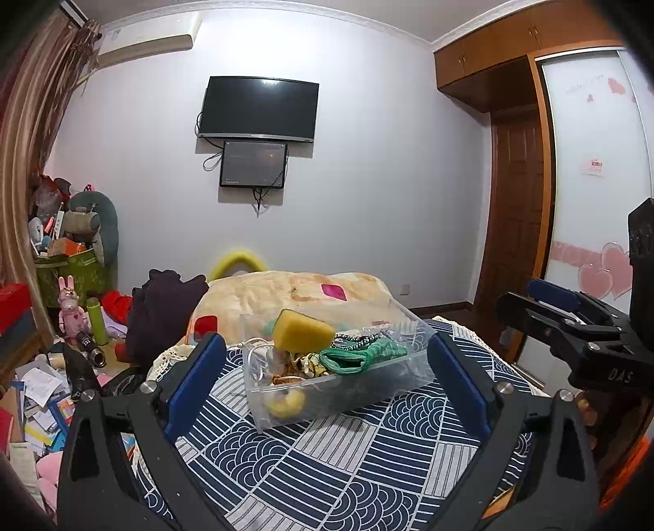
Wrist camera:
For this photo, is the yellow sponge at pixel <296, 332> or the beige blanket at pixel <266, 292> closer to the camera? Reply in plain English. Looking at the yellow sponge at pixel <296, 332> and the beige blanket at pixel <266, 292>, what sits nearer the lens is the yellow sponge.
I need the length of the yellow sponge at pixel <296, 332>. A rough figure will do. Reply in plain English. The maximum extent of the yellow sponge at pixel <296, 332> is roughly 7cm.
